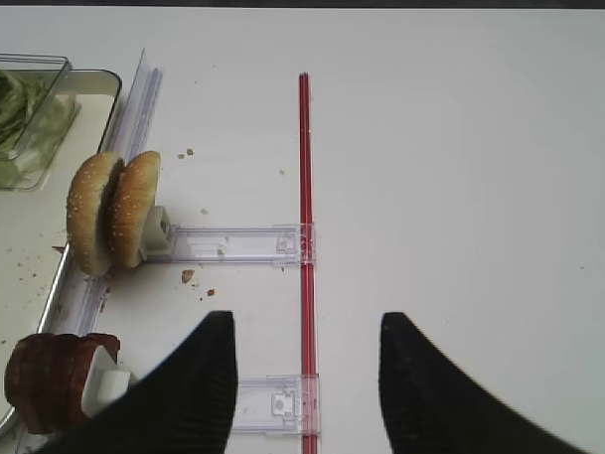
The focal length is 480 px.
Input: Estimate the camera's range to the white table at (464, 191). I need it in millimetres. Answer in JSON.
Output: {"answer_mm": 434}
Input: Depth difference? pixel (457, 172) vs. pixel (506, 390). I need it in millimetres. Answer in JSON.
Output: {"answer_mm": 113}
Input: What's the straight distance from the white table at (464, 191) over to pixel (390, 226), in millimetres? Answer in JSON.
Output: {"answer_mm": 81}
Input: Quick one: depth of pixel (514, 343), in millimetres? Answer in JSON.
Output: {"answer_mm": 354}
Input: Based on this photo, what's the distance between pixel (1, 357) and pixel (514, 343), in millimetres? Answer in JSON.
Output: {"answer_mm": 359}
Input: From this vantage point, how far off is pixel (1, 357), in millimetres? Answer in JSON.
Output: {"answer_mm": 338}
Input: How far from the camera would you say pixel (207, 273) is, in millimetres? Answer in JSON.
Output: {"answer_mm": 381}
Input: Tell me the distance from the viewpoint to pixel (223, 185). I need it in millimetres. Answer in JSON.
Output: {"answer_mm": 431}
